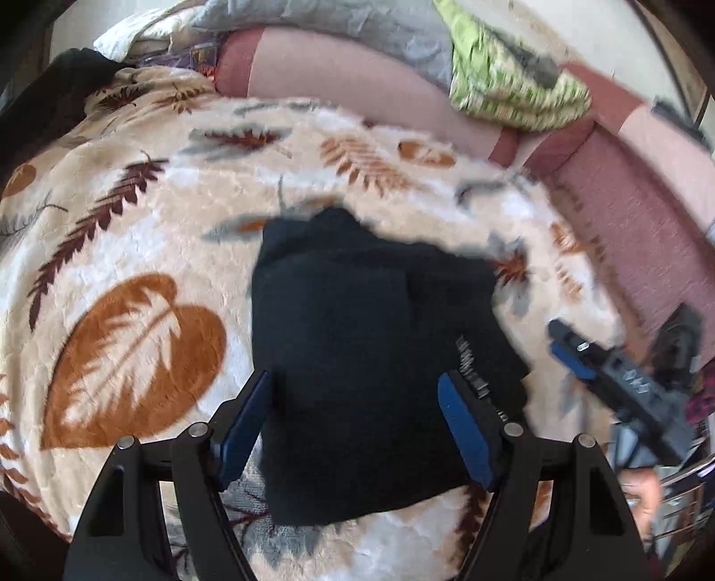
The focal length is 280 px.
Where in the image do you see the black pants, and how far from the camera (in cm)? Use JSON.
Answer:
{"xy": [358, 340], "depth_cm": 13.5}

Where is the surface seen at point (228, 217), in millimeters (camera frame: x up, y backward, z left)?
(72, -215, 112)

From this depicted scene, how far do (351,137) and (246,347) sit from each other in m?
0.365

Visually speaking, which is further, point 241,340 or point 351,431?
point 241,340

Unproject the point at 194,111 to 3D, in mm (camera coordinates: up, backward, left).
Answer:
(322, -325, 275)

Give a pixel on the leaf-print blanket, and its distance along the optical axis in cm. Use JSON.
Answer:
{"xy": [134, 250], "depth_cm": 16.5}

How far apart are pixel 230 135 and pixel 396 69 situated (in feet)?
1.319

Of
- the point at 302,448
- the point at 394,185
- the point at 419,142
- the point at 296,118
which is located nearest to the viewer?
the point at 302,448

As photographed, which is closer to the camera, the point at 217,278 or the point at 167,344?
the point at 167,344

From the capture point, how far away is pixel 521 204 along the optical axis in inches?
16.17

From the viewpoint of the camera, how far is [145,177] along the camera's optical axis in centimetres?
20.8

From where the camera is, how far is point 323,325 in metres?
0.136

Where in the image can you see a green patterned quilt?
(510, 76)

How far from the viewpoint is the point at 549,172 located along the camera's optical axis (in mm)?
607

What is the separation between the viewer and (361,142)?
37.8cm

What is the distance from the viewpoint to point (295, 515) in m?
0.098

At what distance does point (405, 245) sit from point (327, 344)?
0.303ft

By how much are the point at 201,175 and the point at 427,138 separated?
1.618 feet

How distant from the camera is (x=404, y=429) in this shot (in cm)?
12.0

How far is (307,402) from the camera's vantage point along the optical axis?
118 millimetres
